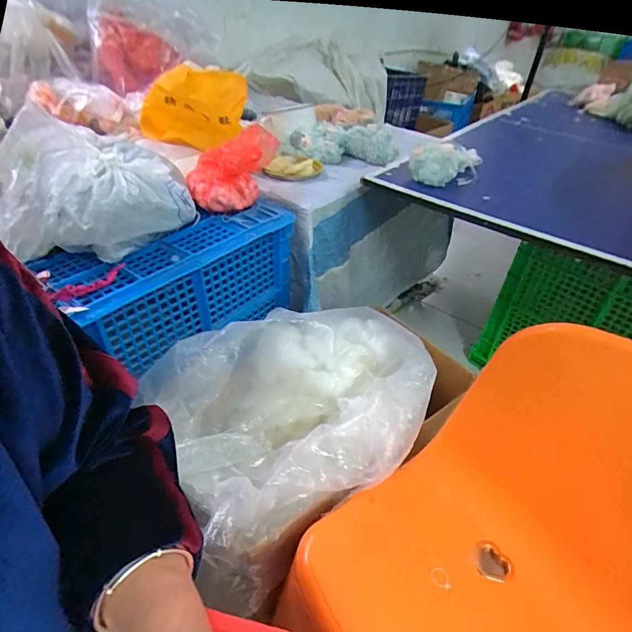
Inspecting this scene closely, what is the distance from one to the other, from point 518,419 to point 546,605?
0.215 meters

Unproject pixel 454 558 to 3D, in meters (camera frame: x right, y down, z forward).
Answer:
(0.183, 0.321, 0.547)

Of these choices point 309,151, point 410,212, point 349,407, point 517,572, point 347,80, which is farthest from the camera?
point 347,80

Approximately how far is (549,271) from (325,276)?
539 millimetres

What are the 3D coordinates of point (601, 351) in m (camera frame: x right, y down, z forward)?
(0.305, 0.037, 0.442)

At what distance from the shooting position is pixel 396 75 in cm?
143.6

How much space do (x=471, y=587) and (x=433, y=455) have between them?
0.536 feet

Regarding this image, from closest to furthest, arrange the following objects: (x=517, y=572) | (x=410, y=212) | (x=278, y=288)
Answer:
(x=517, y=572) < (x=278, y=288) < (x=410, y=212)

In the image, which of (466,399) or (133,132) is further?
(133,132)

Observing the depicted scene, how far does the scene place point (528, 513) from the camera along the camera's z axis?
0.538 metres

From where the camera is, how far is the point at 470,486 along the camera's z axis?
578 mm

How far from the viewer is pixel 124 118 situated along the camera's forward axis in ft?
3.027

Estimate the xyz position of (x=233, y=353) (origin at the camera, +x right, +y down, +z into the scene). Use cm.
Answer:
(-12.5, 5.6, 62.6)

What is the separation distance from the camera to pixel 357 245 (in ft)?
3.135

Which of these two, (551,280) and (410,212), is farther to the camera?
(410,212)

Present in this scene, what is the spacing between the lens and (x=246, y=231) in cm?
71.6

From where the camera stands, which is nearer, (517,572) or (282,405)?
(517,572)

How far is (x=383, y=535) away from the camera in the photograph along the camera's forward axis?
0.564 m

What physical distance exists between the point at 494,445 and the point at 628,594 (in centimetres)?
19.7

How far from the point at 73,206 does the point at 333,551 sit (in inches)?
22.78

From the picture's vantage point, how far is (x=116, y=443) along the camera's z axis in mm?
330

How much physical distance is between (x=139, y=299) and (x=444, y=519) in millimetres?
524

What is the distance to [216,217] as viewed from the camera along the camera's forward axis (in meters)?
0.733
